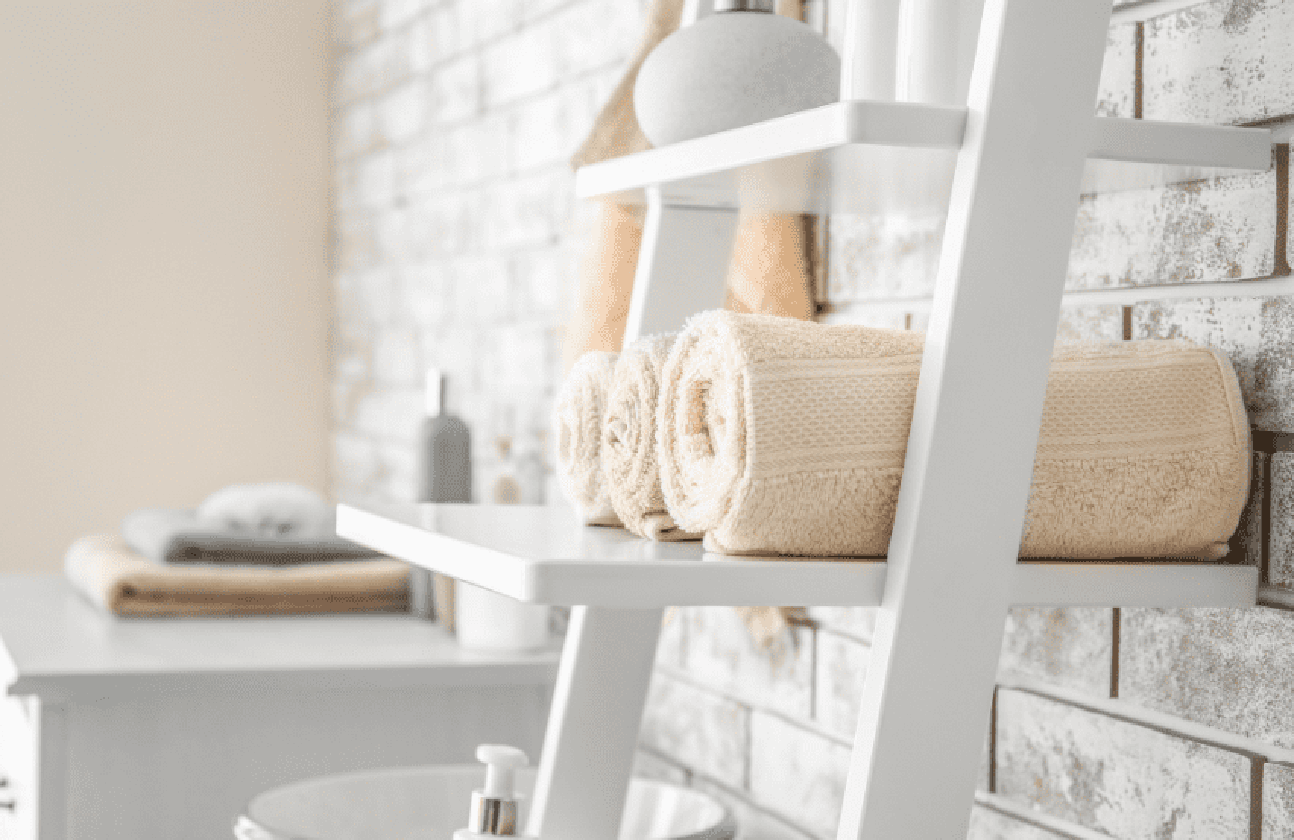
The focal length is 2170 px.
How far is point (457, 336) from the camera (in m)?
2.281
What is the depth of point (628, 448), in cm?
115.3
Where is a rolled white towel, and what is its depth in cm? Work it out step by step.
Position in the image: (637, 441)
Opposite edges: (634, 342), (641, 535)
Size in the image = √((641 − 634)² + (535 − 342)²) = 193 px
Real size ≈ 10.2 cm
Depth = focal length × real size / size in the image = 2170 × 10.2 / 193 = 114.7 cm
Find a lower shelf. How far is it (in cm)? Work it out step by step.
Position in the image: (725, 581)
Opposite edges: (337, 527), (1256, 596)
Size in the image = √((1256 − 337)² + (596 − 527)²) = 922 px
Real size ≈ 45.5 cm
Depth = focal length × real size / size in the image = 2170 × 45.5 / 922 = 107.1 cm
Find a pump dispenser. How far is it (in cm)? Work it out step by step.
Position in the image: (494, 795)
Opposite edges: (485, 836), (506, 746)
Size in the image = √((506 − 485)² + (836 − 746)²) = 92 px
Real size ≈ 5.4 cm
Depth = focal length × real size / size in the image = 2170 × 5.4 / 92 = 127.4 cm
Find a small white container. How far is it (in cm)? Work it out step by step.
Position in the image: (497, 622)
Opposite edges: (454, 609), (547, 635)
Size in the image = √((547 − 454)² + (635 − 609)²) = 97 px
Real size ≈ 8.1 cm
Depth = focal length × real size / size in the image = 2170 × 8.1 / 97 = 181.2 cm
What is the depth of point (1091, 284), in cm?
125.7
